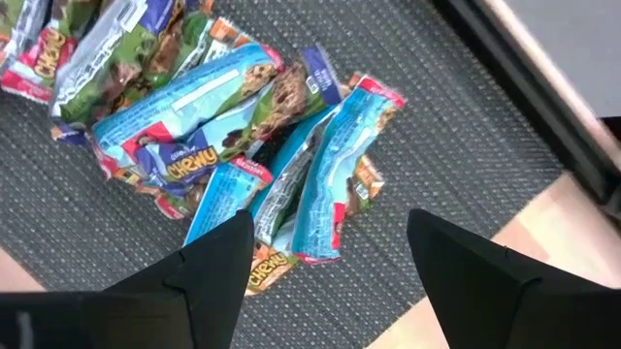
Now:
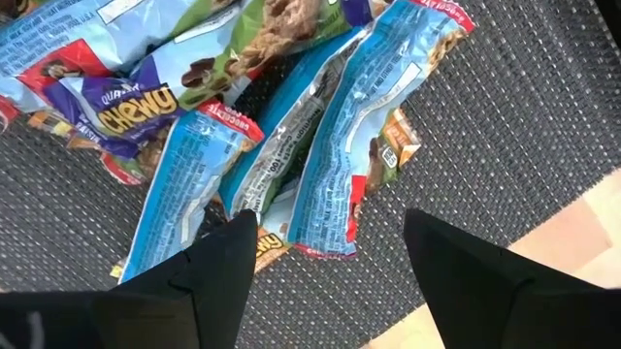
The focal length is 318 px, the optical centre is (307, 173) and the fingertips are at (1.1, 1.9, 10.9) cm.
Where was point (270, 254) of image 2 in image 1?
[278, 270]
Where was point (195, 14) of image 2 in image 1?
[229, 103]
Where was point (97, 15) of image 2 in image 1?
[170, 106]
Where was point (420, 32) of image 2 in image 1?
[369, 108]
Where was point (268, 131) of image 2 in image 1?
[275, 175]
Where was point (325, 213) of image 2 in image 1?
[316, 227]
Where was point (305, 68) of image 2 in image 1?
[299, 133]
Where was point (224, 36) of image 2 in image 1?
[247, 115]
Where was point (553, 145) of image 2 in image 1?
[485, 180]
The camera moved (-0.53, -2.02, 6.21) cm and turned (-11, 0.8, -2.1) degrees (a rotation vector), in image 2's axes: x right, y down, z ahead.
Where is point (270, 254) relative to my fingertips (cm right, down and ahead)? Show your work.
Same point in image 1: (278, 270)
Lens distortion: small
Corrected for the turn = (278, 270) rotated by (11, -0.8, 2.1) degrees = (272, 205)
Disparity in y = 205 - 254 = -49 px
Pixels from centre = 205 - 173 = 32 px
Depth = (focal length · move down - pixels from centre · move ahead) / disparity = (318 · (-2.02) - 32 · 6.21) / (-49) = (-642.36 - 198.72) / (-49) = -841.08 / (-49) = 17.2 cm
Right of the camera = (x - centre x) · depth / focal length = (270 - 307) · 17.2 / 318 = -2.0 cm
Down from the camera = (y - centre y) · depth / focal length = (254 - 173) · 17.2 / 318 = 4.4 cm
Offset = (right, down, depth) - fingertips = (-2.0, 4.4, 17.2) - (1.1, 1.9, 10.9) = (-3.1, 2.5, 6.3) cm
Would closing now pinch that exact spot? no
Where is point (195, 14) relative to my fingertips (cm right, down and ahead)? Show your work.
Same point in image 1: (229, 103)
Lens distortion: small
Corrected for the turn = (229, 103) rotated by (11, -0.8, 2.1) degrees = (223, 32)
Disparity in x = 223 - 195 = 28 px
Pixels from centre = 223 - 307 = -84 px
Depth = (focal length · move right - pixels from centre · move ahead) / disparity = (318 · (-0.53) - (-84) · 6.21) / 28 = (-168.54 - (-521.64)) / 28 = 353.1 / 28 = 12.6 cm
Right of the camera = (x - centre x) · depth / focal length = (195 - 307) · 12.6 / 318 = -4.4 cm
Down from the camera = (y - centre y) · depth / focal length = (14 - 173) · 12.6 / 318 = -6.3 cm
Offset = (right, down, depth) - fingertips = (-4.4, -6.3, 12.6) - (1.1, 1.9, 10.9) = (-5.5, -8.2, 1.7) cm
Would closing now pinch that exact spot? no
